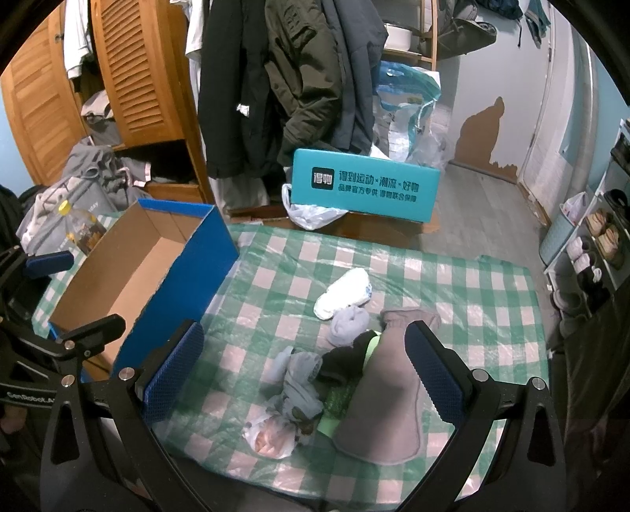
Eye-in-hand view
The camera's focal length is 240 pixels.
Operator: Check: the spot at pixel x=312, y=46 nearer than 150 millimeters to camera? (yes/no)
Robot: No.
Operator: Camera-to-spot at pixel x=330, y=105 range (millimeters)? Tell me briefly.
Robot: Roughly 439 millimeters.
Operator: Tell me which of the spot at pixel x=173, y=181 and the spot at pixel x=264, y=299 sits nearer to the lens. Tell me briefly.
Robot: Looks like the spot at pixel x=264, y=299.
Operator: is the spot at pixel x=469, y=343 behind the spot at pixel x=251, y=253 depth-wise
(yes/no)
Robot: No.
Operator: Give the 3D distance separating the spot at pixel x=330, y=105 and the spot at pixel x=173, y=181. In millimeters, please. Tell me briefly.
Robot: About 905 millimeters apart.
